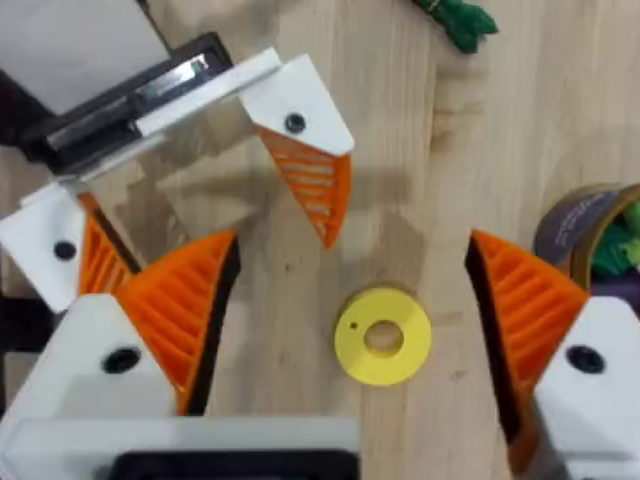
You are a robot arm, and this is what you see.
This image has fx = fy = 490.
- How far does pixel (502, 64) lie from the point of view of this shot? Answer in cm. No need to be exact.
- 43 centimeters
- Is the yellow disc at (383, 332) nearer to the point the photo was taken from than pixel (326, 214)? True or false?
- False
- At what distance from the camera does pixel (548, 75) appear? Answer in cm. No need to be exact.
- 43 centimeters
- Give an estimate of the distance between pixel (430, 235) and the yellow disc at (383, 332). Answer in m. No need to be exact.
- 0.10 meters
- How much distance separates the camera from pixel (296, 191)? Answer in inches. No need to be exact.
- 10 inches
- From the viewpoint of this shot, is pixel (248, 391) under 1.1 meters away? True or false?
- True
